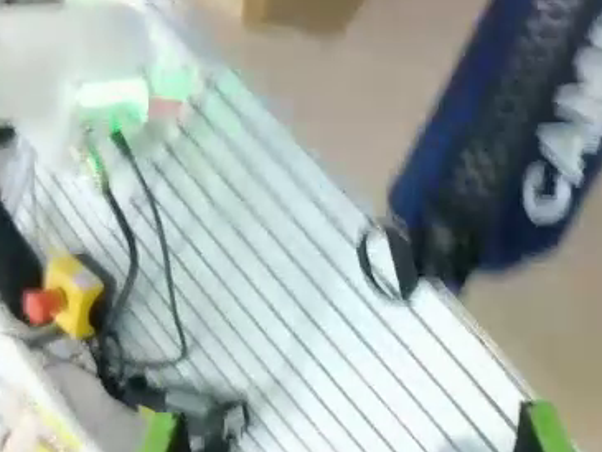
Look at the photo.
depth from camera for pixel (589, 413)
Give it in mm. 293 millimetres
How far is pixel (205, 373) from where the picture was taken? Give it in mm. 655 millimetres
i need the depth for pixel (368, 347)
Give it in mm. 534 millimetres
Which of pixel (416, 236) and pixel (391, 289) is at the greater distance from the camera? pixel (391, 289)
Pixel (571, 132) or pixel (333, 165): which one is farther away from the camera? pixel (333, 165)
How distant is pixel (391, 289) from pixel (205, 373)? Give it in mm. 263 millimetres
